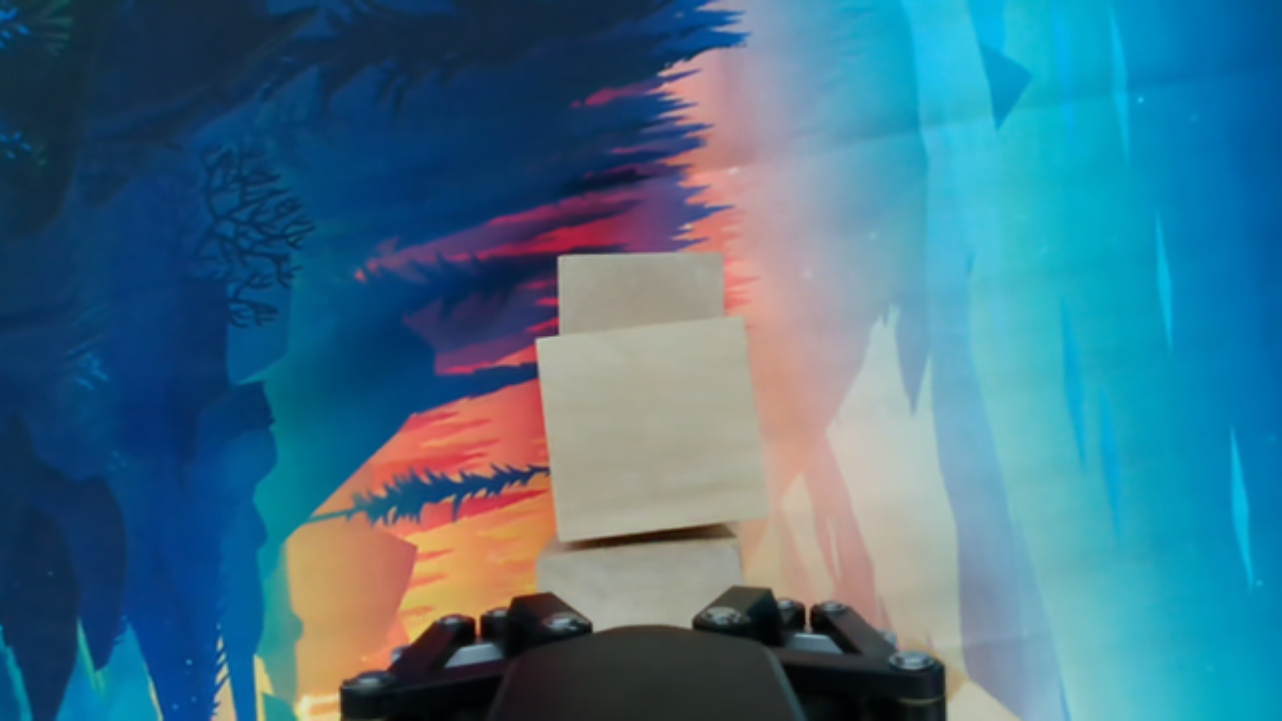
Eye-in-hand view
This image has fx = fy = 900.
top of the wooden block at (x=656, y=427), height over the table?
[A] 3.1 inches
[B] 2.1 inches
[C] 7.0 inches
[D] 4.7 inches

D

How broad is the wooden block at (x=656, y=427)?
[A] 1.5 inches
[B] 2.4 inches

B

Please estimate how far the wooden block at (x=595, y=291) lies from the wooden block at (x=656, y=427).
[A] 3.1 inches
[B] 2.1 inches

A

